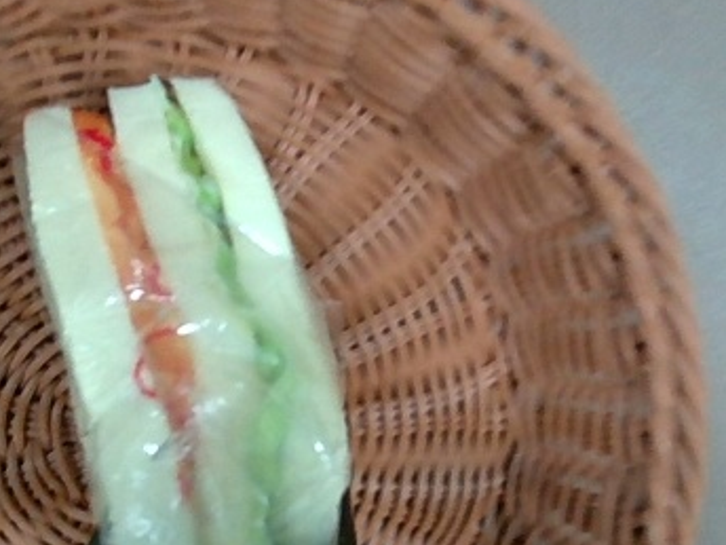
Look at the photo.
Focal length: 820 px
Depth of the wedge at (199, 415) from the viewer (metres)?
Answer: Along the camera's viewing axis, the wedge at (199, 415) is 0.136 m out.
Give the 3D distance separating the wedge at (199, 415) and pixel (710, 9). [metres]
Answer: distance from the wedge at (199, 415) to pixel (710, 9) is roughly 0.190 m
Estimate the real-world distance between pixel (385, 524) and pixel (689, 472). [metres]
Answer: As the crow flies, pixel (385, 524) to pixel (689, 472) is 0.086 m.
